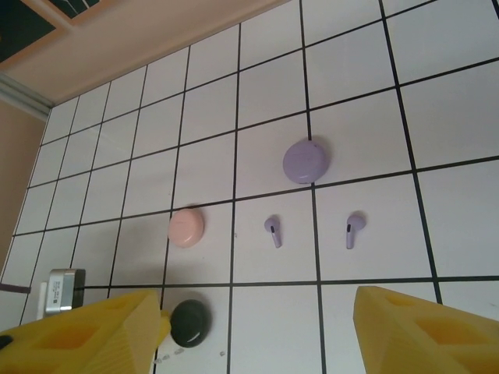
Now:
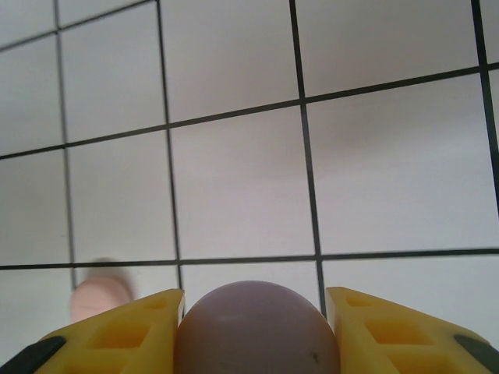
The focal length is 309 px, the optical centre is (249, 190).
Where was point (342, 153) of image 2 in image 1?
[327, 133]
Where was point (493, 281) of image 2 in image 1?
[408, 188]
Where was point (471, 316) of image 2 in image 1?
[396, 209]
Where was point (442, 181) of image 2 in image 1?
[379, 140]
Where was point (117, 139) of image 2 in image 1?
[208, 139]
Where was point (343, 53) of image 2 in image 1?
[329, 87]
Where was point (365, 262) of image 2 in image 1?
[338, 187]
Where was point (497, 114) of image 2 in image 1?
[405, 106]
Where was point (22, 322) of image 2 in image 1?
[134, 247]
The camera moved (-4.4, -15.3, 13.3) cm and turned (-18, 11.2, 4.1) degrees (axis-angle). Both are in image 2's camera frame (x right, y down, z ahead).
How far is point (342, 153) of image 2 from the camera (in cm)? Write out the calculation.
Same point in image 1: (327, 133)
Lens distortion: small
With the camera's turn undone = (327, 133) rotated by (18, -11.2, -4.1) degrees = (262, 22)
Parallax in y = 22 - 153 = -131 px
Pixels from centre = 22 - 190 = -168 px
Depth = (focal length * move down - pixels from centre * move ahead) / parallax = (309 * (-15.3) - (-168) * 13.3) / (-131) = (-4727.7 - (-2234.4)) / (-131) = -2493.3 / (-131) = 19.0 cm
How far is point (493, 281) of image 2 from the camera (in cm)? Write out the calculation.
Same point in image 1: (408, 188)
Lens distortion: small
With the camera's turn undone = (408, 188) rotated by (18, -11.2, -4.1) degrees = (340, 82)
Parallax in y = 82 - 281 = -199 px
Pixels from centre = 82 - 190 = -108 px
Depth = (focal length * move down - pixels from centre * move ahead) / parallax = (309 * (-15.3) - (-108) * 13.3) / (-199) = (-4727.7 - (-1436.4)) / (-199) = -3291.3 / (-199) = 16.5 cm
